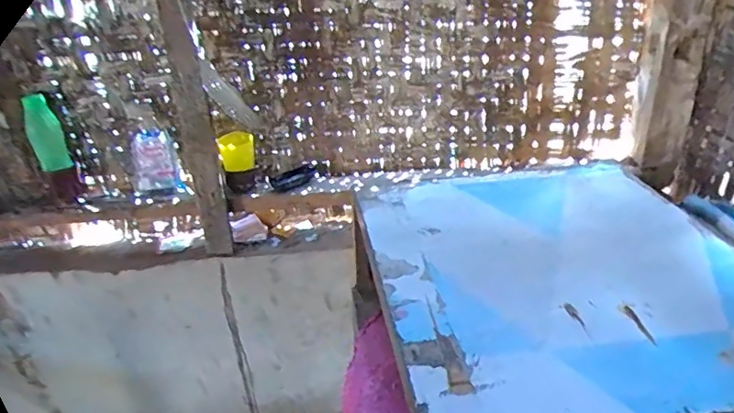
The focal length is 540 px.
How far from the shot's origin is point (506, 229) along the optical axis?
88.6 centimetres

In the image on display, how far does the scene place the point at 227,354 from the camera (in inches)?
53.04

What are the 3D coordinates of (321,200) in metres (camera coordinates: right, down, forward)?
(-0.102, -0.013, 1.212)

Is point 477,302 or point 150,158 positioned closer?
point 477,302

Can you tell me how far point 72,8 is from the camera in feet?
3.437

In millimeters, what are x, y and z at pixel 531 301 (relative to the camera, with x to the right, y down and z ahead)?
(218, 126, 726)

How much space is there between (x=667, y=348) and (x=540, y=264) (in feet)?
0.658

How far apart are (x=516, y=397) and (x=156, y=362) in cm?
103.1

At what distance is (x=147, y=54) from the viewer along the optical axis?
1122mm

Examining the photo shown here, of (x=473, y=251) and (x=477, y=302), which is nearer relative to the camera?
(x=477, y=302)

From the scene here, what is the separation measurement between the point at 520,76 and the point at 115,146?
0.935m

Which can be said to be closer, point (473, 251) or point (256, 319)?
point (473, 251)

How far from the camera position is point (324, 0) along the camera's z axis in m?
1.143

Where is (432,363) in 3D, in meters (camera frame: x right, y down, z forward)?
(0.075, 0.181, 0.628)

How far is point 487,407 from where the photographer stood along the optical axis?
570 millimetres

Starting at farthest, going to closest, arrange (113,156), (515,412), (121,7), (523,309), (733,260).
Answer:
1. (113,156)
2. (121,7)
3. (733,260)
4. (523,309)
5. (515,412)

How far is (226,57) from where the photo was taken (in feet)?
3.862

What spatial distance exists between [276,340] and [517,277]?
2.449 feet

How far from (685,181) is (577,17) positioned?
44.6 centimetres

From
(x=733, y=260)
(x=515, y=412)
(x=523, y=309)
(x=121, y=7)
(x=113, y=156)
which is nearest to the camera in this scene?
(x=515, y=412)

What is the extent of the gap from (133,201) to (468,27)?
836 mm

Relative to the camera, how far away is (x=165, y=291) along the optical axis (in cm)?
123.3

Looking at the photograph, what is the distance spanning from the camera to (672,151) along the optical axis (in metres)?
1.244
